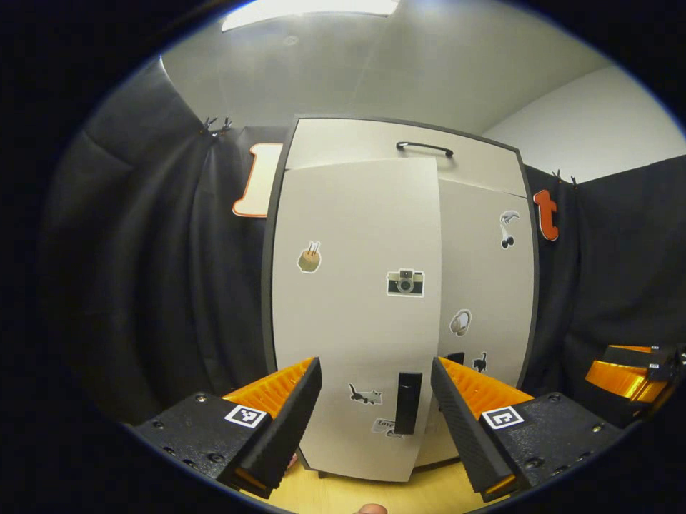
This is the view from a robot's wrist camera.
Question: Can you see the shoe cabinet? Return a boolean.
Answer: True

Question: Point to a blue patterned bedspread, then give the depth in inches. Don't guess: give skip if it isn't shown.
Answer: skip

Question: What distance separates point (494, 234) from the camera? Roughly is fine.
Answer: 14 inches.

